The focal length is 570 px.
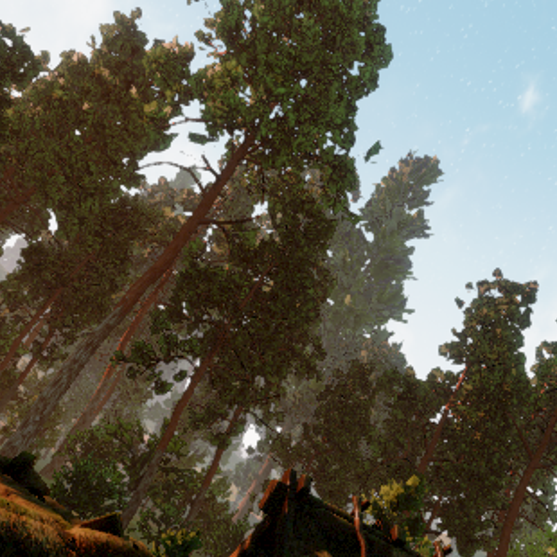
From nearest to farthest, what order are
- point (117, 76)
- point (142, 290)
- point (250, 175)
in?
1. point (142, 290)
2. point (117, 76)
3. point (250, 175)

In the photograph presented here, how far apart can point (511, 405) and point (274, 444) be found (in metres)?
21.0

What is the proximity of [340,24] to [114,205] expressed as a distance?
2468 centimetres

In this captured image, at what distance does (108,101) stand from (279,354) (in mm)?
26003

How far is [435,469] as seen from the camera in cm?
4614

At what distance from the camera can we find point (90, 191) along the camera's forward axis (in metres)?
44.9

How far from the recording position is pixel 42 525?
4772mm

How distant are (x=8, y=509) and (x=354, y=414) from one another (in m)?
47.0

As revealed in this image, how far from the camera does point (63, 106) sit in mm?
45780

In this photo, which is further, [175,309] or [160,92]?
[160,92]

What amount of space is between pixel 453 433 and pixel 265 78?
1254 inches

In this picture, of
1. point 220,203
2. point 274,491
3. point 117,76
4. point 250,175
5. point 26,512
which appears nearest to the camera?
point 26,512

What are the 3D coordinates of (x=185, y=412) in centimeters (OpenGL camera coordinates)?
(-1104, -1623, -6925)

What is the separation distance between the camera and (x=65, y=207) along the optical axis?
44.8 metres

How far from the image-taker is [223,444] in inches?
1711

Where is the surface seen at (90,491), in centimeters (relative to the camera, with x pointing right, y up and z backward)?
(-1019, -1166, -3140)

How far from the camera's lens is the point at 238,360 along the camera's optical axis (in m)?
42.1

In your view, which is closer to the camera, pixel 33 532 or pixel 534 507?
pixel 33 532

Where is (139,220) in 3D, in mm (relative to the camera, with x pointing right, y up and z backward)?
(-12334, 5121, -52621)

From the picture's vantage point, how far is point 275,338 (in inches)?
1776

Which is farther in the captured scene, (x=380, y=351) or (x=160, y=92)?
(x=380, y=351)

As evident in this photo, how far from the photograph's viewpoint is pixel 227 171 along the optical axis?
46.8 metres

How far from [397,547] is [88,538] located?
702 cm
